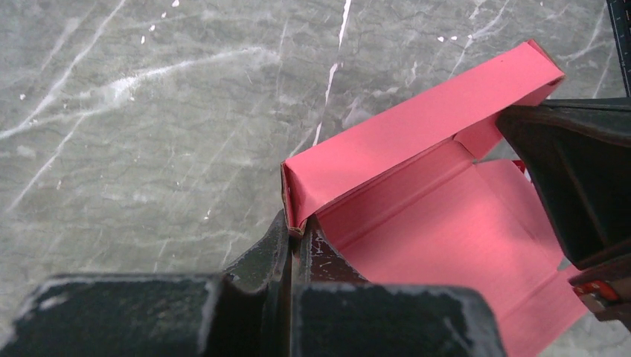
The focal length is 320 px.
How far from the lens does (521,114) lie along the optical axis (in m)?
0.15

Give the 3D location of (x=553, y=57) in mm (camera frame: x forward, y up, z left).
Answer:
(241, 94, -181)

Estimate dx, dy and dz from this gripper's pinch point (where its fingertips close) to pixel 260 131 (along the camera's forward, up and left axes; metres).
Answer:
(0.039, 0.046, 0.026)

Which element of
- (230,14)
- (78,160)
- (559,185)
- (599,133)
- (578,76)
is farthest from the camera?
(578,76)

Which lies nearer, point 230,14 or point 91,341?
point 91,341

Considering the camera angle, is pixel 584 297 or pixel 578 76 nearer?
pixel 584 297

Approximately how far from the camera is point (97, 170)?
0.17 m

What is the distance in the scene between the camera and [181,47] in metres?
0.19

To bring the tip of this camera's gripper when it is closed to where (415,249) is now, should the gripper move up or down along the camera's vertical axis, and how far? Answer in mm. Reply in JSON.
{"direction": "down", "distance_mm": 23}

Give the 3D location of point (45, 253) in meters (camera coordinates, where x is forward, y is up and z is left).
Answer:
(0.159, -0.037, 0.135)

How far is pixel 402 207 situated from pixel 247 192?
92 mm

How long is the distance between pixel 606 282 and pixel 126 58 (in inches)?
9.57

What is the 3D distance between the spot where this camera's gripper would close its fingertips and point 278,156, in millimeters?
53

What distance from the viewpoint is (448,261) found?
186 mm

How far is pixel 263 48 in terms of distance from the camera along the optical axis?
0.641ft

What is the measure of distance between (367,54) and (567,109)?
0.12 metres

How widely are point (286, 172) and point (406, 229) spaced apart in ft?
0.34

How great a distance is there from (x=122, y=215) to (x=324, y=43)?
15.5cm

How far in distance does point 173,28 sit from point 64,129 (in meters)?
0.08

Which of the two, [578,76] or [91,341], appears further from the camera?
[578,76]

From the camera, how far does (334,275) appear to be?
78mm

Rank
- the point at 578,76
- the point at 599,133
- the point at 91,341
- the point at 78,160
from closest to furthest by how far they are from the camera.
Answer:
the point at 91,341
the point at 599,133
the point at 78,160
the point at 578,76

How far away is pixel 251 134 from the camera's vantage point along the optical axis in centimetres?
18.7

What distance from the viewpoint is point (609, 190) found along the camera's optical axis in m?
0.12

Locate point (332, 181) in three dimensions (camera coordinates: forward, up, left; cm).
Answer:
(11.1, 0.0, -0.6)

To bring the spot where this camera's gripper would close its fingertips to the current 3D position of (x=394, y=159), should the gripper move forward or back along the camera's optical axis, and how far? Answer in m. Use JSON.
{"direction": "back", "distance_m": 0.034}

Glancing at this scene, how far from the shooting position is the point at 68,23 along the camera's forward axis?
0.573ft
